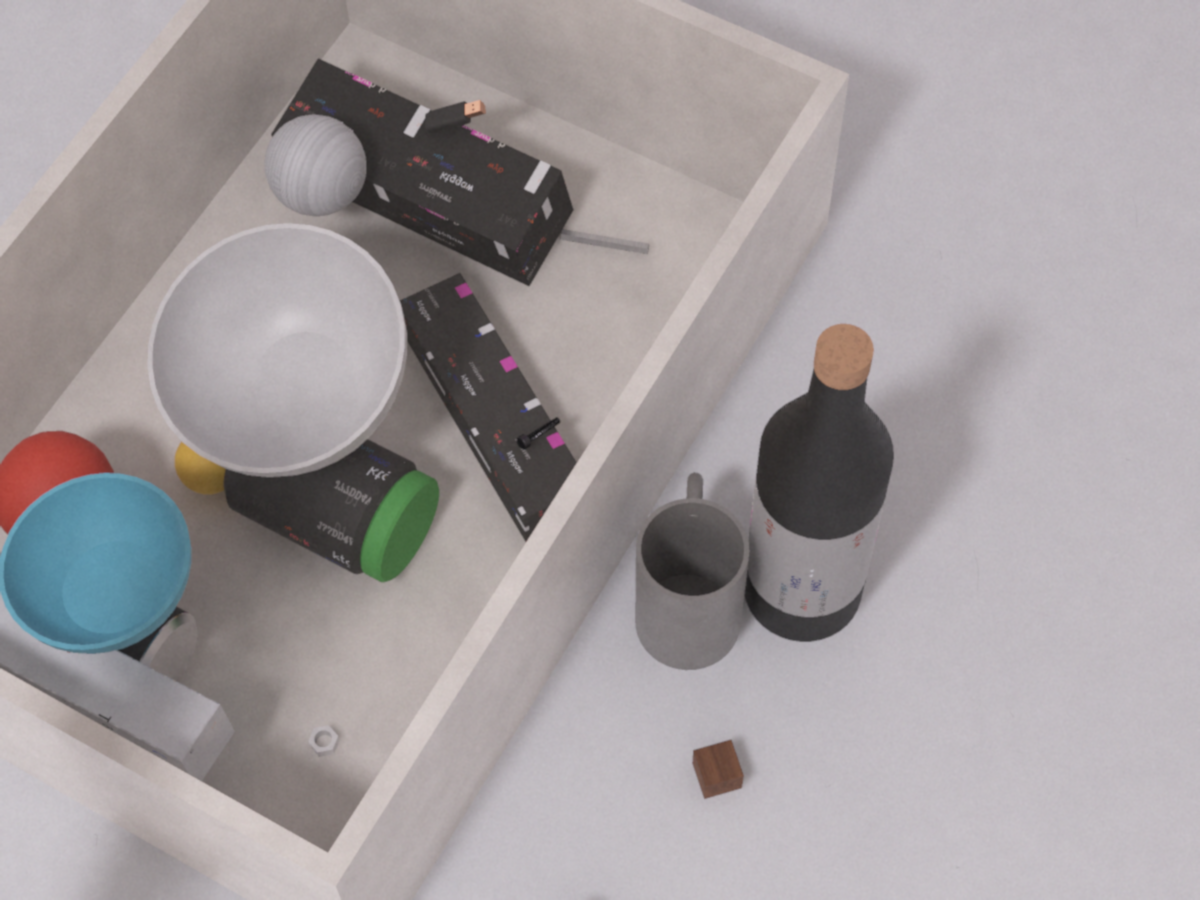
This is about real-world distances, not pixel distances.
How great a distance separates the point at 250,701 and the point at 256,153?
16.43 inches

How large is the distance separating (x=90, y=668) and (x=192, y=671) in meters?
0.12

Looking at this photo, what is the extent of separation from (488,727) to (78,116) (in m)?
0.59

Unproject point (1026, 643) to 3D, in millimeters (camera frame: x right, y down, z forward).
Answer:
(269, 122, 1374)

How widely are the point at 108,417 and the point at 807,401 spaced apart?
521 millimetres

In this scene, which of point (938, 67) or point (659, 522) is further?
point (938, 67)

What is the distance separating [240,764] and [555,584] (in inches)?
9.29

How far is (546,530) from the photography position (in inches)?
48.25

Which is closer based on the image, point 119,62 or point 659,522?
point 659,522

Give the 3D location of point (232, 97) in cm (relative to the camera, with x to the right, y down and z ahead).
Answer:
(-25.2, -24.2, 149.2)

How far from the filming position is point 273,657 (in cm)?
137.1

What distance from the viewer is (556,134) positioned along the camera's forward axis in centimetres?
155.7

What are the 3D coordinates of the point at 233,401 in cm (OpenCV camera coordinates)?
(-22.9, -3.0, 135.8)

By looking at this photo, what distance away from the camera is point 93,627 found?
1.27m

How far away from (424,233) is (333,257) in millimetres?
176

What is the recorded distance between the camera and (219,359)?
1.36m

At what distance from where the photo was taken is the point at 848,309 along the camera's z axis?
4.889ft

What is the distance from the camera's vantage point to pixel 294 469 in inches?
50.32

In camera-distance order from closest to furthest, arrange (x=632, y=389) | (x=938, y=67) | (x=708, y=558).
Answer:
(x=632, y=389) → (x=708, y=558) → (x=938, y=67)

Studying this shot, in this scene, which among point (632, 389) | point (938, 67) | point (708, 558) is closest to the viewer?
point (632, 389)

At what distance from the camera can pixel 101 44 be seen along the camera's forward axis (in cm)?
160.3

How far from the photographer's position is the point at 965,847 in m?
1.31
